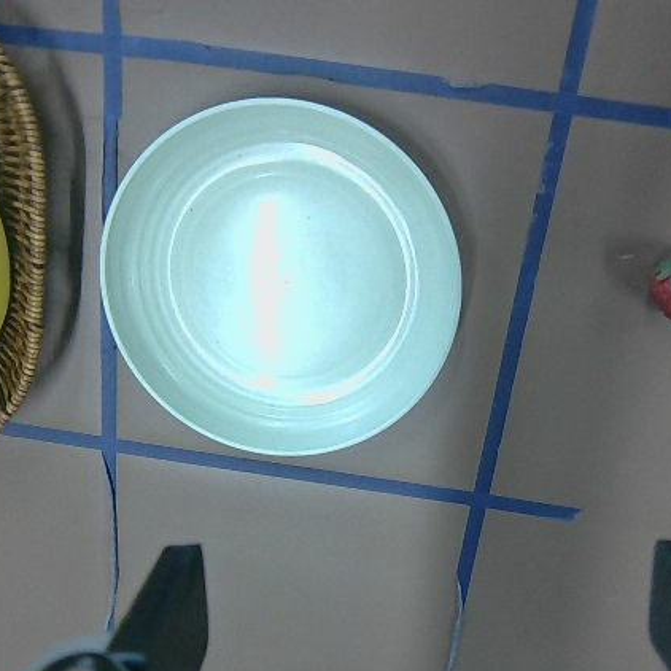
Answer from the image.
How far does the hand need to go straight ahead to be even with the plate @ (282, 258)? 268 mm
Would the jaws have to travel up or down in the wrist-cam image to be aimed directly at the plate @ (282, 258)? up
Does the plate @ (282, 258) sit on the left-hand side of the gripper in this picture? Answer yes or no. yes
